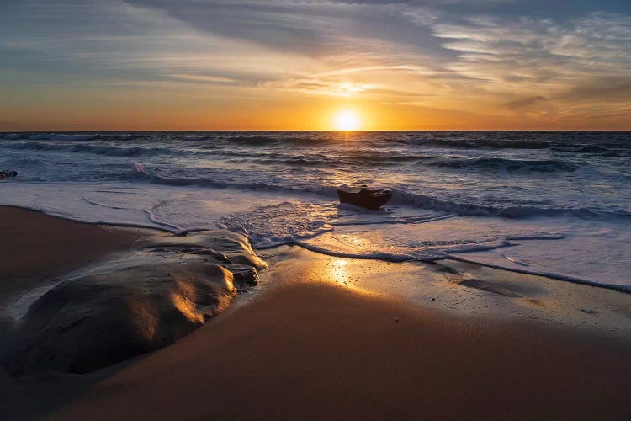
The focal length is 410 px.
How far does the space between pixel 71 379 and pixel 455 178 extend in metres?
13.2

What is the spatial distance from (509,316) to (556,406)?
1212 mm

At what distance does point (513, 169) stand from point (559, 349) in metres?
15.2

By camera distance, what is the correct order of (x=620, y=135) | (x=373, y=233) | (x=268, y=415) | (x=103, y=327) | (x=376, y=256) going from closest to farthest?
1. (x=268, y=415)
2. (x=103, y=327)
3. (x=376, y=256)
4. (x=373, y=233)
5. (x=620, y=135)

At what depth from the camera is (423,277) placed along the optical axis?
446 cm

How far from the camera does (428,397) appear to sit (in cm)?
239

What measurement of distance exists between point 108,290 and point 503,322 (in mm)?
3205

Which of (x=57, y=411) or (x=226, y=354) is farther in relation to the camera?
(x=226, y=354)

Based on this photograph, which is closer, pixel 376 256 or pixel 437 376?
pixel 437 376

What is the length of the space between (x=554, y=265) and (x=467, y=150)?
23309 mm

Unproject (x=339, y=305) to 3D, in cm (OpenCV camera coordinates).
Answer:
(22, 86, 369)

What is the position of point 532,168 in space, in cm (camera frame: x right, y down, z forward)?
(889, -170, 1656)

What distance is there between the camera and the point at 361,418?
86.4 inches

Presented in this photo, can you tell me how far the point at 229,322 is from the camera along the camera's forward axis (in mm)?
3311

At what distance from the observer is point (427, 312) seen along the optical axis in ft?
11.6

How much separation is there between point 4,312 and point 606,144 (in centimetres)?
3792

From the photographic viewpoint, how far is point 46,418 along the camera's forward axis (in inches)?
85.7

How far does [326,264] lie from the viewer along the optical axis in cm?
489

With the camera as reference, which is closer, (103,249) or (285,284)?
(285,284)

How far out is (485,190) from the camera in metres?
11.1

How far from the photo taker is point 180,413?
7.27 feet

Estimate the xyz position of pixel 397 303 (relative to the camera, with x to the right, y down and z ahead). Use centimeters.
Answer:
(75, 85, 372)

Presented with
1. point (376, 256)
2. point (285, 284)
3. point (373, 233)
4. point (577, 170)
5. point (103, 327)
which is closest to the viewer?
point (103, 327)
